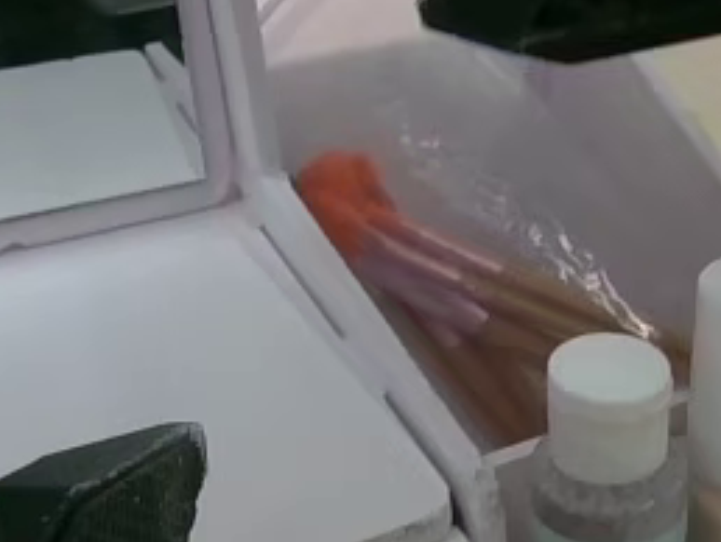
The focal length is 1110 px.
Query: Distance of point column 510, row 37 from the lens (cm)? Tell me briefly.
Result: Point column 510, row 37 sits 20.5cm from the camera.
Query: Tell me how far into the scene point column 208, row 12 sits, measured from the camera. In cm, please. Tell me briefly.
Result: The depth at point column 208, row 12 is 24.1cm.
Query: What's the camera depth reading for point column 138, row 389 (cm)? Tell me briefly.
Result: Point column 138, row 389 appears at a camera distance of 20.8cm.
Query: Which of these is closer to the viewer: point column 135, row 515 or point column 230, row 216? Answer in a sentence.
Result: Between point column 135, row 515 and point column 230, row 216, the lens is nearest to point column 135, row 515.
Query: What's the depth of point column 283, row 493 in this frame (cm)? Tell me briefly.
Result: The depth of point column 283, row 493 is 17.5cm.
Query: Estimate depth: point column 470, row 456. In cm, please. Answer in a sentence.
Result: The camera sees point column 470, row 456 at a depth of 17.6cm.
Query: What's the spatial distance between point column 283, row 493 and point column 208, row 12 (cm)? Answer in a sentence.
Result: Measured in 3D, the distance from point column 283, row 493 to point column 208, row 12 is 11.4cm.
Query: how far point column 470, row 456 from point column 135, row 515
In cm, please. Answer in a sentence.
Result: The distance of point column 470, row 456 from point column 135, row 515 is about 9.9cm.
